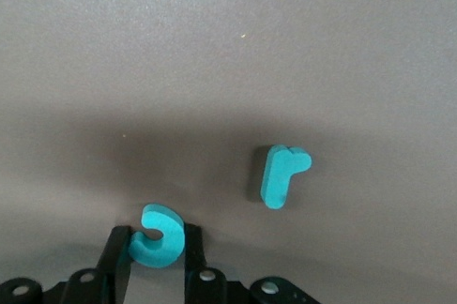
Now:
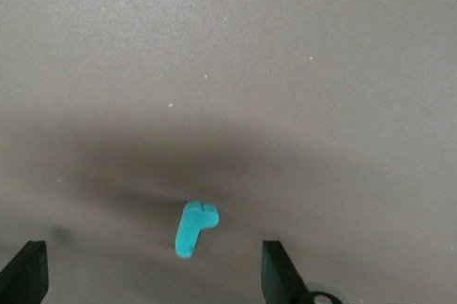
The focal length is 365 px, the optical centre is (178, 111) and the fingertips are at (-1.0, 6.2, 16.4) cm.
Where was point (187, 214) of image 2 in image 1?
[275, 158]
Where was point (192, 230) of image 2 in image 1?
[282, 176]
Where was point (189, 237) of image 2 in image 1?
[279, 184]
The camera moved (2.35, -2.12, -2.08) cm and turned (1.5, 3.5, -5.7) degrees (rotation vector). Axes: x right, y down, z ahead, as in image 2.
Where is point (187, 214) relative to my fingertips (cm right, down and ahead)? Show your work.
In image 1: (275, 158)
Lens distortion: small
Corrected for the turn = (275, 158) rotated by (-1.5, -3.5, 5.7) degrees = (246, 175)
Shift in x = 246 - 187 = 59 px
Pixels from centre = 246 - 178 = 68 px
Depth = (focal length * move right - pixels from centre * move ahead) / shift = (365 * 2.35 - 68 * (-2.08)) / 59 = (857.75 - (-141.44)) / 59 = 999.19 / 59 = 16.9 cm
Right of the camera = (x - centre x) * depth / focal length = (187 - 178) * 16.9 / 365 = 0.4 cm
Down from the camera = (y - centre y) * depth / focal length = (214 - 111) * 16.9 / 365 = 4.8 cm
From the fingertips = (right, down, depth) - fingertips = (0.4, 4.8, 16.9) - (-1.0, 6.2, 16.4) = (1.4, -1.4, 0.5) cm
Between the fingers? maybe
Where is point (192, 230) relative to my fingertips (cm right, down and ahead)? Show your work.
In image 1: (282, 176)
Lens distortion: small
Corrected for the turn = (282, 176) rotated by (-1.5, -3.5, 5.7) degrees = (251, 194)
Shift in x = 251 - 192 = 59 px
Pixels from centre = 251 - 178 = 73 px
Depth = (focal length * move right - pixels from centre * move ahead) / shift = (365 * 2.35 - 73 * (-2.08)) / 59 = (857.75 - (-151.84)) / 59 = 1009.59 / 59 = 17.1 cm
Right of the camera = (x - centre x) * depth / focal length = (192 - 178) * 17.1 / 365 = 0.7 cm
Down from the camera = (y - centre y) * depth / focal length = (230 - 111) * 17.1 / 365 = 5.6 cm
From the fingertips = (right, down, depth) - fingertips = (0.7, 5.6, 17.1) - (-1.0, 6.2, 16.4) = (1.7, -0.6, 0.7) cm
Between the fingers? maybe
